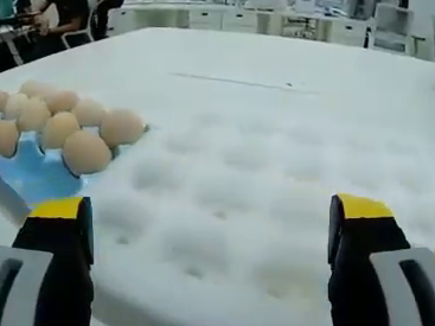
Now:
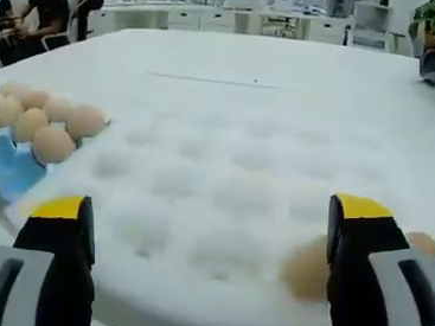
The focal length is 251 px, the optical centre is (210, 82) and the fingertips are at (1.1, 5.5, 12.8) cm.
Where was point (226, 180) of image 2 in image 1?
[274, 191]
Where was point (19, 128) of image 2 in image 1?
[47, 134]
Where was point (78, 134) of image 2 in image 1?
[114, 141]
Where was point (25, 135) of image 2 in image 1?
[55, 141]
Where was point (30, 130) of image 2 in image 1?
[60, 136]
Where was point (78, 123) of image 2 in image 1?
[113, 129]
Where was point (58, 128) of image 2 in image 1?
[91, 134]
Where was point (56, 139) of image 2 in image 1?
[90, 146]
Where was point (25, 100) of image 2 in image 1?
[52, 102]
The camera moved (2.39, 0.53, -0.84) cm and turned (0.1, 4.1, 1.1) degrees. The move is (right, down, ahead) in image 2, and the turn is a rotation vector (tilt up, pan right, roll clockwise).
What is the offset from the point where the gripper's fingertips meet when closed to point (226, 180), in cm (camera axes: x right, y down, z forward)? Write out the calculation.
In image 1: (274, 191)
Lens distortion: too large to triangulate
Depth: about 17.7 cm
Right of the camera: about 1.2 cm
Down from the camera: about 7.3 cm
Offset = (right, down, depth) - fingertips = (1.2, 7.3, 17.7) - (1.1, 5.5, 12.8) = (0.1, 1.8, 4.9) cm
Between the fingers? no
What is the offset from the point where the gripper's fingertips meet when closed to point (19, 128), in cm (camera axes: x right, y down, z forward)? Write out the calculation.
In image 1: (47, 134)
Lens distortion: too large to triangulate
Depth: about 19.3 cm
Right of the camera: about -19.0 cm
Down from the camera: about 4.6 cm
Offset = (right, down, depth) - fingertips = (-19.0, 4.6, 19.3) - (1.1, 5.5, 12.8) = (-20.1, -0.9, 6.5) cm
Between the fingers? no
